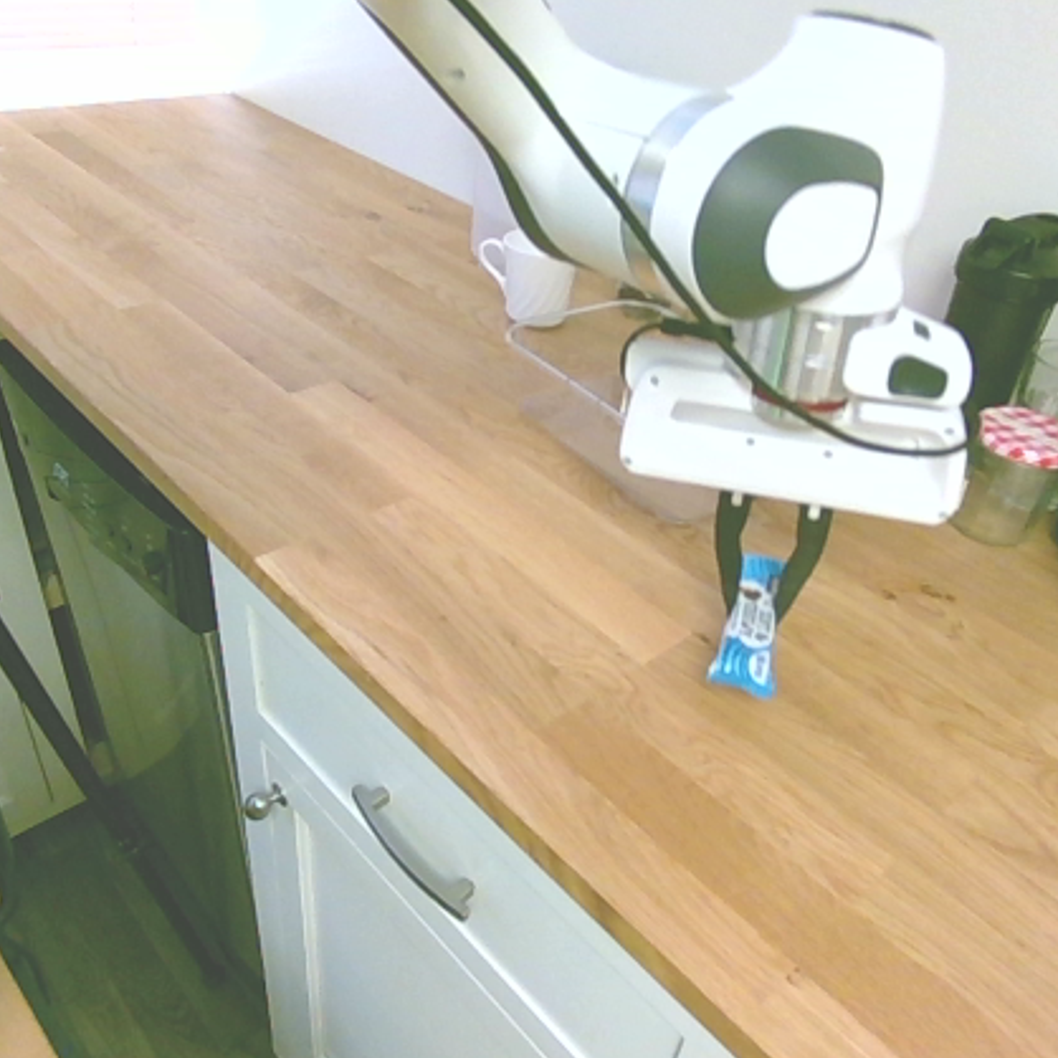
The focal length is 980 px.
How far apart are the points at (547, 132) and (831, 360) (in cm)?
18.4
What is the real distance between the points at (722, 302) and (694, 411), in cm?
14.3
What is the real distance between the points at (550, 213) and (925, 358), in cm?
20.7
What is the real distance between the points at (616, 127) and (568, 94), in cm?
3.8
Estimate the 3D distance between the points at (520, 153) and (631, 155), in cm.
6.5
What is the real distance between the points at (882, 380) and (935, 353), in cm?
3.2
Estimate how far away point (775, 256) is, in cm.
42.7
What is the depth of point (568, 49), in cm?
46.5
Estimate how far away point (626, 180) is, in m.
0.445
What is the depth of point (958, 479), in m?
0.548
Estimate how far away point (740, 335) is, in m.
0.540
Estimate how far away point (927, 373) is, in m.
0.513
